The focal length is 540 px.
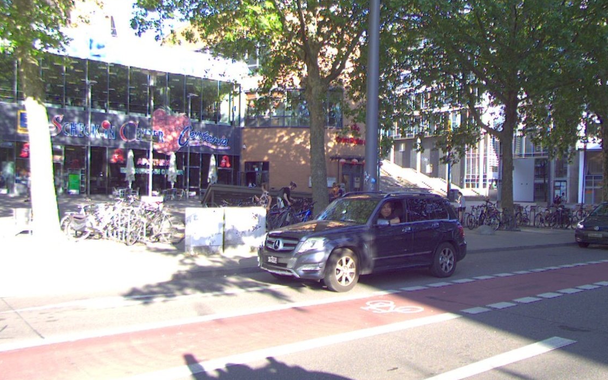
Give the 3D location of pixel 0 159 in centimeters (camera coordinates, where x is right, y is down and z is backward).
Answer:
(-2000, -190, -3611)

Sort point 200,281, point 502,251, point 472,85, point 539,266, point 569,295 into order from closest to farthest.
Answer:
point 569,295 → point 200,281 → point 539,266 → point 502,251 → point 472,85

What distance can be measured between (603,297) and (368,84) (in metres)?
8.72

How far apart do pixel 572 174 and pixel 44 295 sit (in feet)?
215

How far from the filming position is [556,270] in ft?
36.6

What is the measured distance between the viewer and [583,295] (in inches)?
332

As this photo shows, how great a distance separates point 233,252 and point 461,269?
5.08 m

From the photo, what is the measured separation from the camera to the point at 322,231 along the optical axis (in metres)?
8.86

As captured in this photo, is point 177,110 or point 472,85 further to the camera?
point 177,110

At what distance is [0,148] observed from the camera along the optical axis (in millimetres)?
36093

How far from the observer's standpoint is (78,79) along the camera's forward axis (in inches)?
1877

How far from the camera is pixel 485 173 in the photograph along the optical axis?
7404 centimetres

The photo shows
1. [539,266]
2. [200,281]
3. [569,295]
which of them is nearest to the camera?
[569,295]

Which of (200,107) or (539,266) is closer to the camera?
(539,266)

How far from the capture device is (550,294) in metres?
8.50

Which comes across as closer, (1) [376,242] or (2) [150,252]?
(1) [376,242]

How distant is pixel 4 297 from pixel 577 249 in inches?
605

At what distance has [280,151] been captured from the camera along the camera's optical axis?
4533cm

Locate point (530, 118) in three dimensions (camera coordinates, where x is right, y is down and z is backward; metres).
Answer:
(14.60, -4.38, -34.24)

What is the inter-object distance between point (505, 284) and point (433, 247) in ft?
4.83

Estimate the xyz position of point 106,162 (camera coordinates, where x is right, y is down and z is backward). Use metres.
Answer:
(-15.55, -2.09, -42.91)

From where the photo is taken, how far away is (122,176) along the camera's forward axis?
40.9 m

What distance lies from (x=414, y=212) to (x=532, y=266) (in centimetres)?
367
